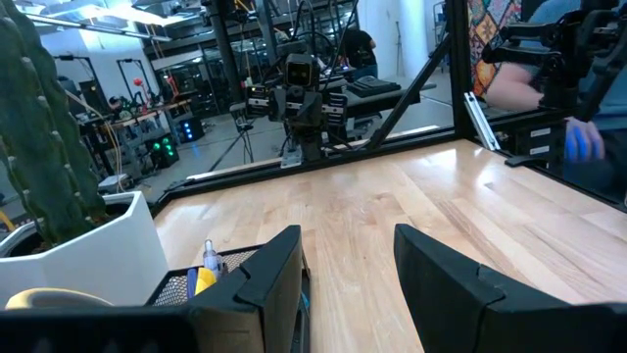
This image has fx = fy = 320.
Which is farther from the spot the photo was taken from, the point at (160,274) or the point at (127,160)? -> point at (127,160)
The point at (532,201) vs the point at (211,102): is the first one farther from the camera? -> No.
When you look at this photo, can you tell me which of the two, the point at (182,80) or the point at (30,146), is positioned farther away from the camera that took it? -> point at (182,80)
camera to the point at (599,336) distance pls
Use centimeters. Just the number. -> 3.6
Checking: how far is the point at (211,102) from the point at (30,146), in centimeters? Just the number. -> 503.5
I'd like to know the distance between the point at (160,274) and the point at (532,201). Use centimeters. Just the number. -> 49.5
